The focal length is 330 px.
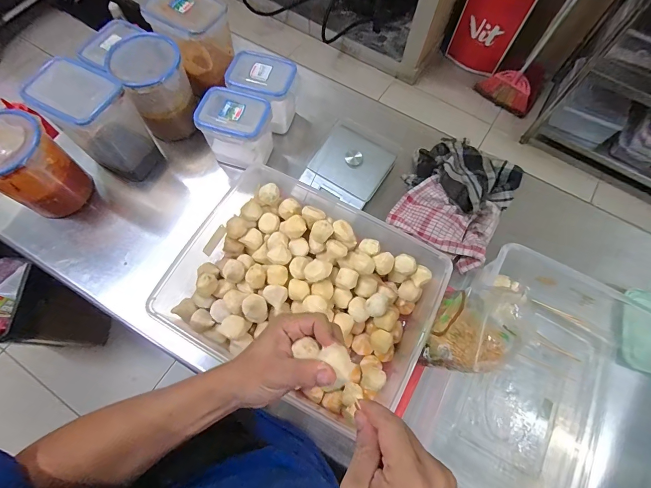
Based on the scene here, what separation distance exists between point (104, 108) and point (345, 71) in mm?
1594

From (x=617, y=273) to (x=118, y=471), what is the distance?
97.4 centimetres

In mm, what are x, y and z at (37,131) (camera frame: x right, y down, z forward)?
(-461, -180, 535)

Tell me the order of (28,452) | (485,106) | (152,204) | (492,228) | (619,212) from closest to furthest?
(28,452), (492,228), (152,204), (619,212), (485,106)

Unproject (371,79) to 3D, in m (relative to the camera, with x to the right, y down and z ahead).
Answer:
(0.256, -0.915, 1.868)

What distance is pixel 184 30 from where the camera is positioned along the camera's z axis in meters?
0.596

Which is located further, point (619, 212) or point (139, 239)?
point (619, 212)

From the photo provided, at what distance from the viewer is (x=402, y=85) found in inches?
70.37

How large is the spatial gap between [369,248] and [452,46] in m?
1.745

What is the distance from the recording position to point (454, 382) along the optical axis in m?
0.547

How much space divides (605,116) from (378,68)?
106.7 cm

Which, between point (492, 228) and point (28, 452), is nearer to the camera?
point (28, 452)

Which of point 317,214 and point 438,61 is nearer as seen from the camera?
point 317,214

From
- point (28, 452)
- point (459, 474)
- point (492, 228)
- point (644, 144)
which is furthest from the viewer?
point (644, 144)

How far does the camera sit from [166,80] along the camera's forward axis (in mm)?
585

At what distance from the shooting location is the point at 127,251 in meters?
0.648

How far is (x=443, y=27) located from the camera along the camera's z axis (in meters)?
1.708

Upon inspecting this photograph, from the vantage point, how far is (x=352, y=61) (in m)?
1.853

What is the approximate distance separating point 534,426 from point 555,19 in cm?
172.8

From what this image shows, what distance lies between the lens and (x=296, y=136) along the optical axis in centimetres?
75.9

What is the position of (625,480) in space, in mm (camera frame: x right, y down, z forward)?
(466, 368, 521)

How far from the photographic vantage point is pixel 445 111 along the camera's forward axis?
1.757 metres

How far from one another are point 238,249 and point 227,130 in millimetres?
217
